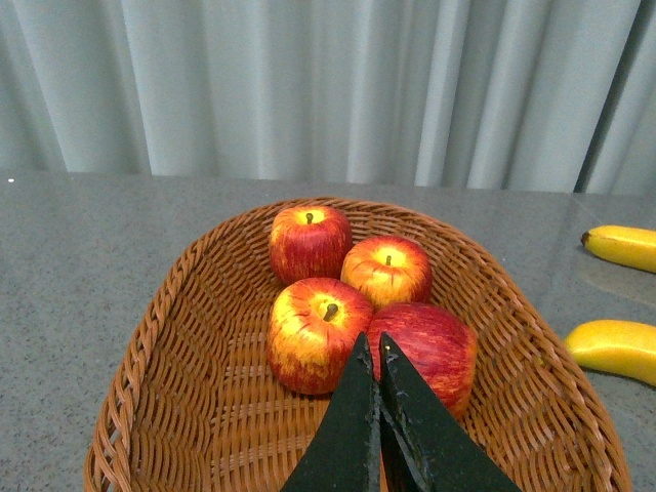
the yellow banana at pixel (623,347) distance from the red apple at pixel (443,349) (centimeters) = 17
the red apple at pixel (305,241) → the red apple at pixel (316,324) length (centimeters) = 9
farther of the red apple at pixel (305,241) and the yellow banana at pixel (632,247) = yellow banana
